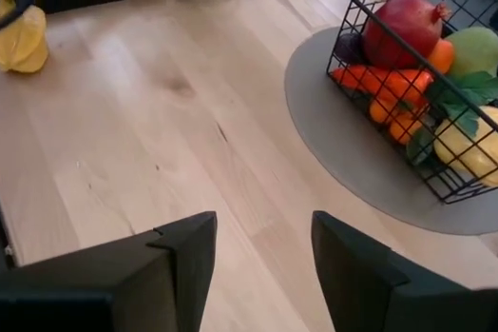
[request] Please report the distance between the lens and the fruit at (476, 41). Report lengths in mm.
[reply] About 375 mm from the camera.
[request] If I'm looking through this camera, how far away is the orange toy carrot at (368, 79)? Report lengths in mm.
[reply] 385 mm.
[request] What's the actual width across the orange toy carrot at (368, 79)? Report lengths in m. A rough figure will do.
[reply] Somewhere near 0.03 m.
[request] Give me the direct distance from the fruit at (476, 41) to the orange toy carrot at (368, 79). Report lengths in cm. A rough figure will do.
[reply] Somewhere around 14 cm.
